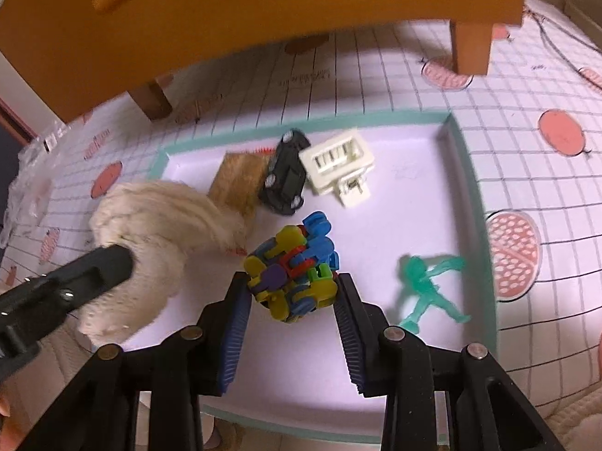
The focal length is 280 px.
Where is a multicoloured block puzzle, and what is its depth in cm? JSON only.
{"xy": [292, 270], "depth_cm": 10.9}
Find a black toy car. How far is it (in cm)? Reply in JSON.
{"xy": [279, 193], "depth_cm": 20.9}
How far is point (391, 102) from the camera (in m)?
0.256
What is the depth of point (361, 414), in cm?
13.4
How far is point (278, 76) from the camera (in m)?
0.338
